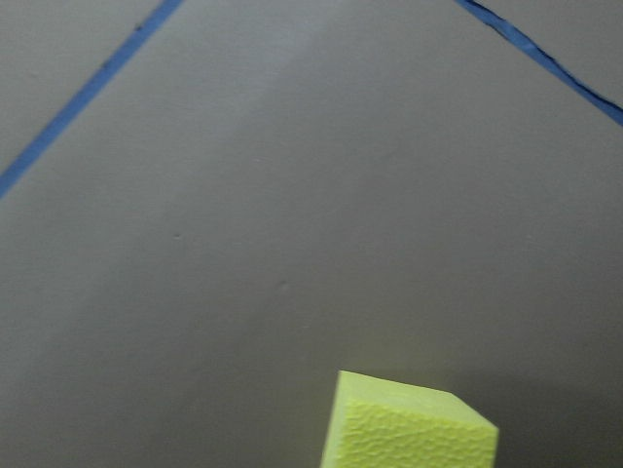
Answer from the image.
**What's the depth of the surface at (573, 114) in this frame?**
254 mm, roughly.

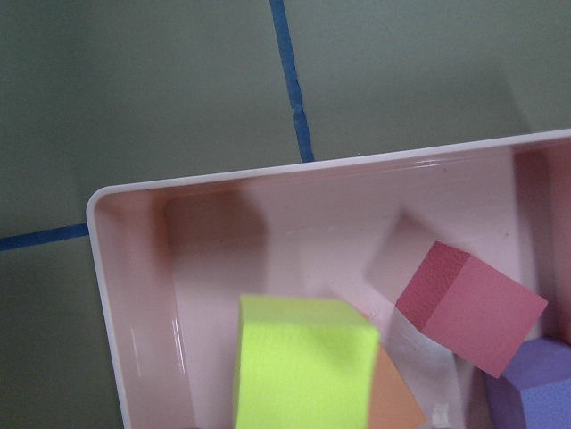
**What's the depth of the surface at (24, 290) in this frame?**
330 mm, roughly.

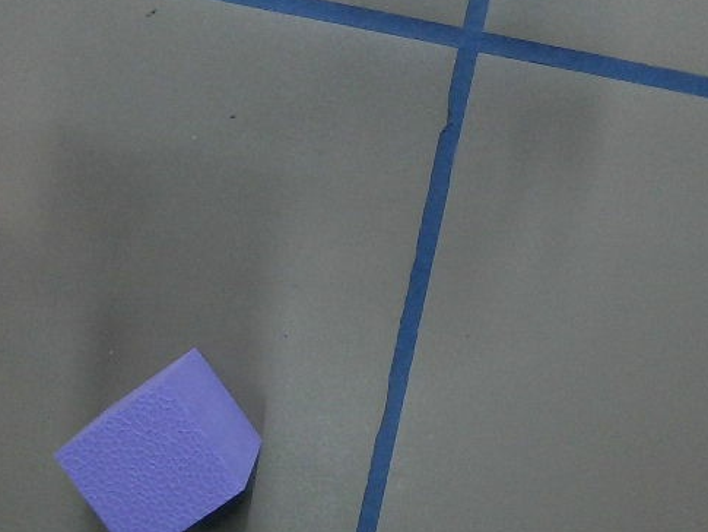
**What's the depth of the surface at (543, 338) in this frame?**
350 mm, roughly.

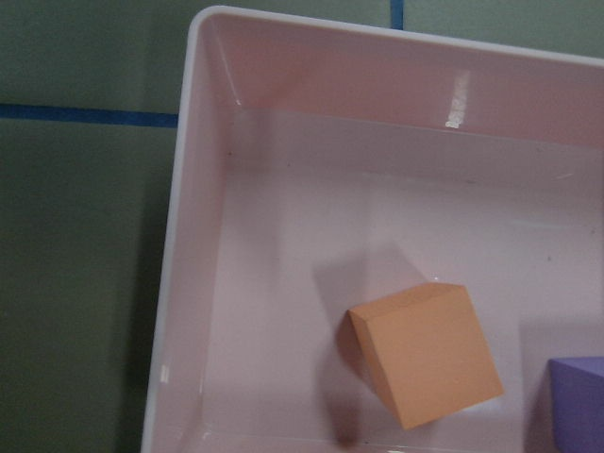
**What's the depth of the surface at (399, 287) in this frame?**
305 mm, roughly.

